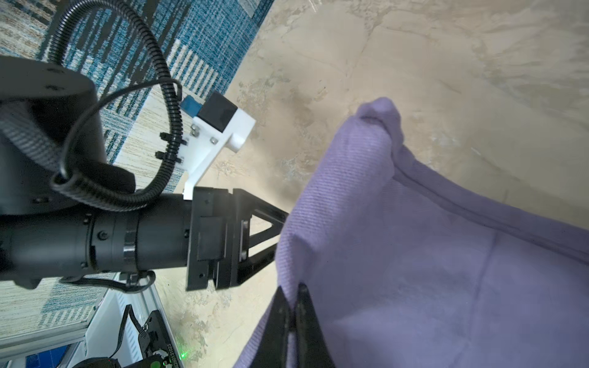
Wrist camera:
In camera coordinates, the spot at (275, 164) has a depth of 337 millimeters.
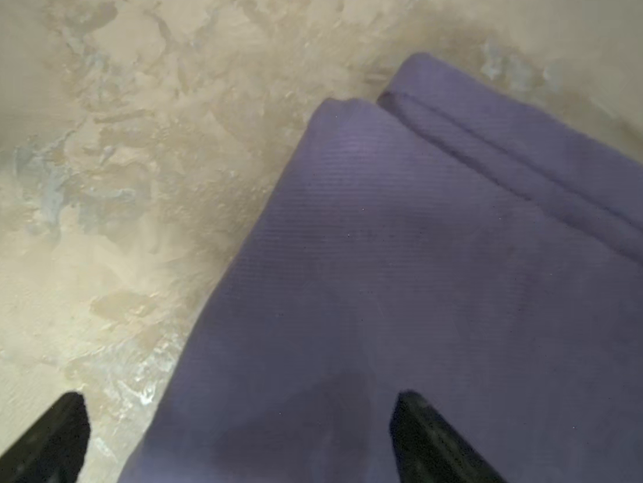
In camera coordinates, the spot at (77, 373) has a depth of 155 millimeters.
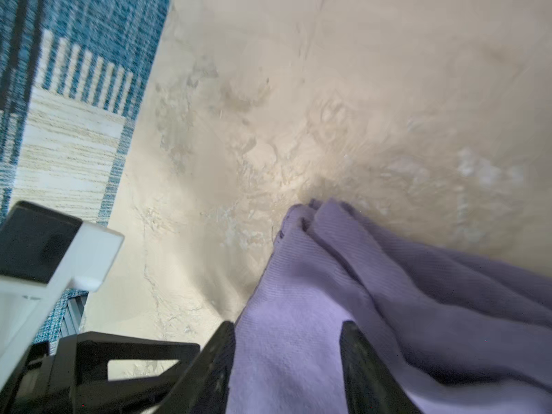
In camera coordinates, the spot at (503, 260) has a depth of 109 millimeters.
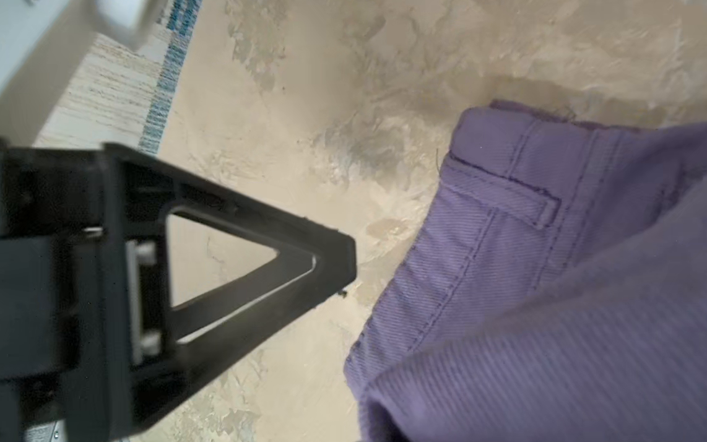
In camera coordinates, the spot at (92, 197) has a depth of 114 millimeters.
